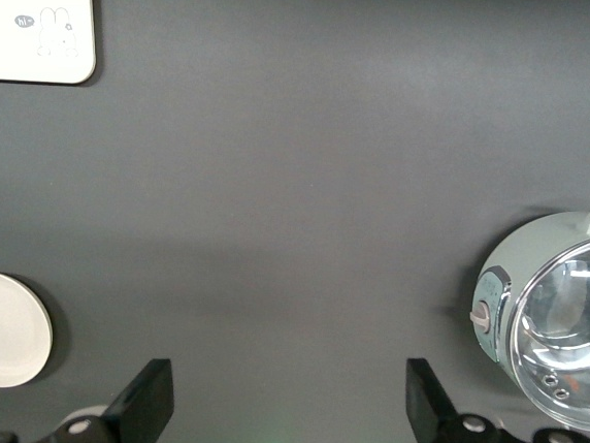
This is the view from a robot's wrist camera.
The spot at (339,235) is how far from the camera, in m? 0.578 m
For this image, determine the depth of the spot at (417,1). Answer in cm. 50.6 cm
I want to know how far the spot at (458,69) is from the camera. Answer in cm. 51.5 cm
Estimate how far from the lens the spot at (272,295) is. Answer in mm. 608 mm
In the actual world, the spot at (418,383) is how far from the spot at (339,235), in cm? 45.2 cm
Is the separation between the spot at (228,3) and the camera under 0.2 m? no
